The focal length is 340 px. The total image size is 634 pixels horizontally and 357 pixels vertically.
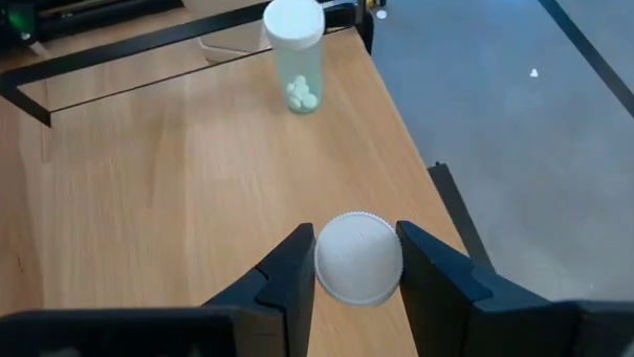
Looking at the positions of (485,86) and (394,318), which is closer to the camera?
(394,318)

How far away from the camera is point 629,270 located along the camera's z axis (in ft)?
3.47

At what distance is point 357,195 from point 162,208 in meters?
0.10

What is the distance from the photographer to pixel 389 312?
0.15 meters

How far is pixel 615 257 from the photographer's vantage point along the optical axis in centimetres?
107.3

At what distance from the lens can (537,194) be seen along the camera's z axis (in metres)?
1.16

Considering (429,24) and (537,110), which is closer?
(537,110)

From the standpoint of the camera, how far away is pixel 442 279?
0.07 metres

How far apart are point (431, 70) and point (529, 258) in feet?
2.58

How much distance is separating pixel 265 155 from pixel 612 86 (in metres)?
1.69

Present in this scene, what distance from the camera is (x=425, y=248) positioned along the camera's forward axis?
8.4 centimetres

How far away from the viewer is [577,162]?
3.938 ft

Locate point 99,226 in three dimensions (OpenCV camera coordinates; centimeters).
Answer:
(-11.2, 2.5, 17.6)

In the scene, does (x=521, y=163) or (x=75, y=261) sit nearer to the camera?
(x=75, y=261)

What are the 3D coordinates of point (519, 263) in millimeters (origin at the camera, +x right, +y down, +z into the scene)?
(653, 274, 1073)

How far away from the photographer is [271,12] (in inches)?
5.66

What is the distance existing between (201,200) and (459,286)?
144mm

